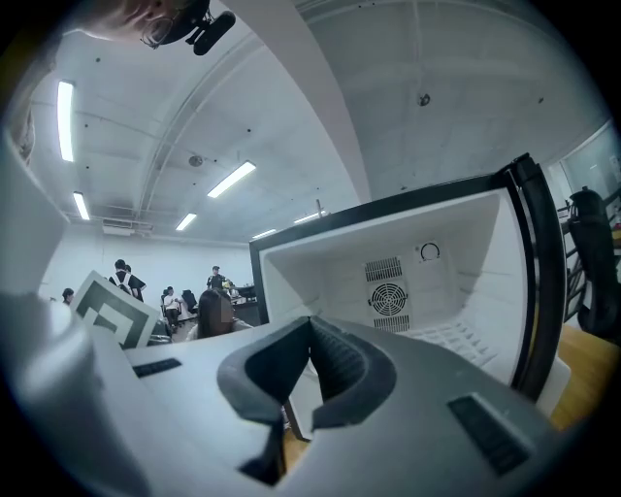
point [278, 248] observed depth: 21 centimeters
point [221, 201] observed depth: 376 centimeters
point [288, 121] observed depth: 199 centimeters
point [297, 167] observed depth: 321 centimeters
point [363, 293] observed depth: 34 centimeters
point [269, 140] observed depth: 229 centimeters
